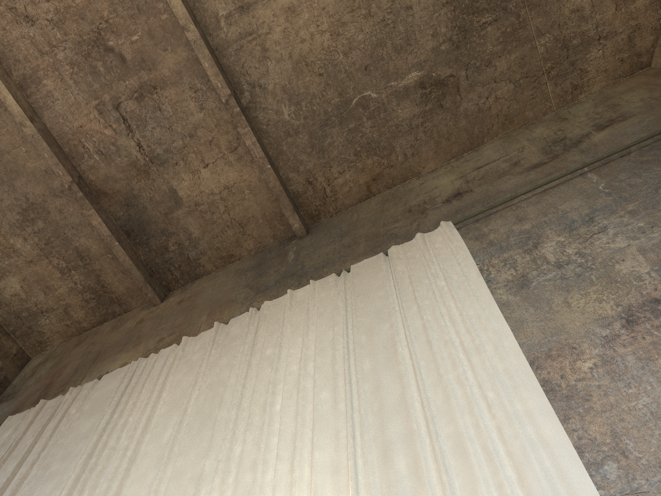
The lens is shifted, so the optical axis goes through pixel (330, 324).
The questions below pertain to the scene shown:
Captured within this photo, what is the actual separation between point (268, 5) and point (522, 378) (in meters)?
7.32

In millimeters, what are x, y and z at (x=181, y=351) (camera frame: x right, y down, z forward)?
(-2140, 387, 8160)

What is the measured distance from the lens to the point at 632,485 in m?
3.55

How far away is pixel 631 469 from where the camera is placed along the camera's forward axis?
11.9ft

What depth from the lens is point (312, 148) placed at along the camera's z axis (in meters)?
9.92

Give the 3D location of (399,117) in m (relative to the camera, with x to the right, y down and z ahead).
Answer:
(1.17, -3.53, 9.66)

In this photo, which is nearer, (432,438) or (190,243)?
(432,438)

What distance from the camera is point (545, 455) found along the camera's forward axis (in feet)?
12.7

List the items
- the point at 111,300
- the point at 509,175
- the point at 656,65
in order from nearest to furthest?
the point at 509,175 < the point at 656,65 < the point at 111,300

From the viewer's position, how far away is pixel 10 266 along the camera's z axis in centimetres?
1104

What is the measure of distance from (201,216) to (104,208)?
1.77 meters

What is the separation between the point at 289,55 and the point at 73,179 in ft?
14.0

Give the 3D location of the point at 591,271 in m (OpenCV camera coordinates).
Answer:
(2.55, -0.52, 5.54)

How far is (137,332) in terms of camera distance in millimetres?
10315

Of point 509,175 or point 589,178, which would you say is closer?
point 589,178

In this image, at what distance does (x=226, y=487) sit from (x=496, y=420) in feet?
8.21

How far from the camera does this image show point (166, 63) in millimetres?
9241

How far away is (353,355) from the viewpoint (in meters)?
6.02

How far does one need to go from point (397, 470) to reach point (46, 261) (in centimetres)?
928

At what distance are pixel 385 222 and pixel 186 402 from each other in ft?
14.2

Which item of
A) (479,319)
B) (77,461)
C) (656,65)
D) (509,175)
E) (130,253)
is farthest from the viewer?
(130,253)

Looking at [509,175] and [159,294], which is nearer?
[509,175]

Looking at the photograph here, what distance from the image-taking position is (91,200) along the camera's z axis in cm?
1012
